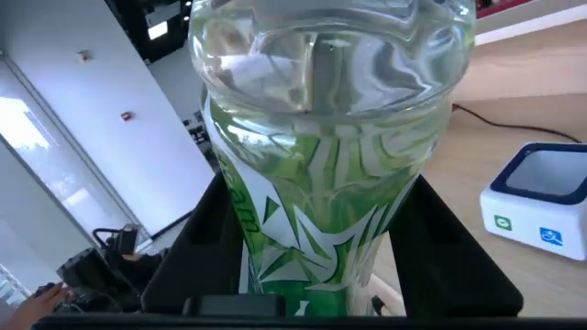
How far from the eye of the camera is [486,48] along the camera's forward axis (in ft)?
2.043

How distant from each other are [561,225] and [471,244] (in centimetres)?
29.4

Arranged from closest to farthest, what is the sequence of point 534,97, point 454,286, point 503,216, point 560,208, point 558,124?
point 454,286
point 560,208
point 503,216
point 558,124
point 534,97

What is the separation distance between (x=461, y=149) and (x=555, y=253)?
26.4 cm

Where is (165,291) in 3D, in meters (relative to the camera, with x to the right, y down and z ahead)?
(-0.029, 0.028, 0.069)

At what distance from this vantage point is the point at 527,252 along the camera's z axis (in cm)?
32.1

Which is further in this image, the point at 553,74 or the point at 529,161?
the point at 553,74

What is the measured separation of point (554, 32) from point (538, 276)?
1.460 feet

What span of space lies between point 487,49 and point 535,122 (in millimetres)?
210

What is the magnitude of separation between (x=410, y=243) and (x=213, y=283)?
56mm

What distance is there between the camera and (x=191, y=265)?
75mm

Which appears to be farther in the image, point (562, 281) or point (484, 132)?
point (484, 132)

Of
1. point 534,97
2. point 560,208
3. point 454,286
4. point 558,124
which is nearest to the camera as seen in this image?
point 454,286

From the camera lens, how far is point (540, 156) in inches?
13.31

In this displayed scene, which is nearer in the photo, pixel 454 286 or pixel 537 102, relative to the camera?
pixel 454 286

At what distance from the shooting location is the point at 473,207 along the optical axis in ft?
1.347

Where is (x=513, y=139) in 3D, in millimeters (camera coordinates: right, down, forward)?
(358, -51, 483)

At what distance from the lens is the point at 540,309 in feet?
0.893

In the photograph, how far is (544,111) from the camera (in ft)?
1.699

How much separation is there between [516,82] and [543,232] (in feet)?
1.463

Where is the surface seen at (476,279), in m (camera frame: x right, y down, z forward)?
(0.042, 0.025, 0.069)

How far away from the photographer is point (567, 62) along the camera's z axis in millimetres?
514

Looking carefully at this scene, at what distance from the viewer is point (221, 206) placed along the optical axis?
0.094 metres
